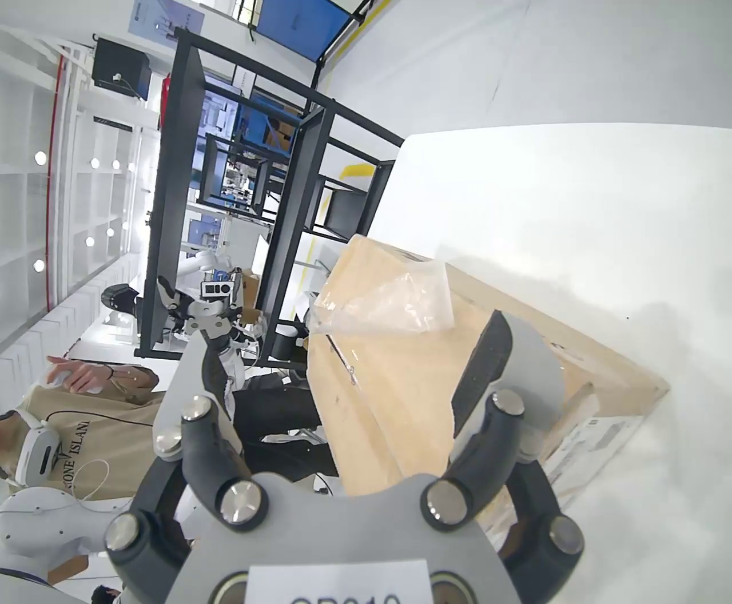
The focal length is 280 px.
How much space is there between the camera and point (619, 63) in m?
0.716

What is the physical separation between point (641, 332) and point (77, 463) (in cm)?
104.8

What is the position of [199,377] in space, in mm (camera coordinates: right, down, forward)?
(-53, 25, 92)

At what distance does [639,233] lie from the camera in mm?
226

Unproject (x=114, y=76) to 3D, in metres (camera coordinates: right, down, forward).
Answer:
(-2.362, -2.186, 2.401)

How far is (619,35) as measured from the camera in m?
0.716

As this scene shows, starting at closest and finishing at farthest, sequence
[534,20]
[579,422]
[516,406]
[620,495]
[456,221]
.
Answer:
[516,406] → [579,422] → [620,495] → [456,221] → [534,20]

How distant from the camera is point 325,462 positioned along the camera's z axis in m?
1.012

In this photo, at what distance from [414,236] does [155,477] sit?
1.647 ft

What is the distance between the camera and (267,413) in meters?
0.963

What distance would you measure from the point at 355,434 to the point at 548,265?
276 millimetres

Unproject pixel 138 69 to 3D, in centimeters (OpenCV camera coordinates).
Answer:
(-215.8, -227.9, 245.7)

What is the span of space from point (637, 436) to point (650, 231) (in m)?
0.172

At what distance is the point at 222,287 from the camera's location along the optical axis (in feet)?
1.723

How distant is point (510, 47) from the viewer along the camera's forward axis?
106.9cm

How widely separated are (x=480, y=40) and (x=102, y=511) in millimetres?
2074

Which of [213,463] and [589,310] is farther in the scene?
[589,310]

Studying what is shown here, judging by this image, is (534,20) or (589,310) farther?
(534,20)

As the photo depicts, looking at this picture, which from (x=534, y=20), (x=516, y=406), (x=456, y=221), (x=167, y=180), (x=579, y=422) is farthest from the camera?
(x=534, y=20)

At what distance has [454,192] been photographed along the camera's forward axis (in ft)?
1.461

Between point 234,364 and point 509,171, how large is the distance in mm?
580

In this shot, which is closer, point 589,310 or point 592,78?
point 589,310

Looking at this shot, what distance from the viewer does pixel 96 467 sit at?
623mm
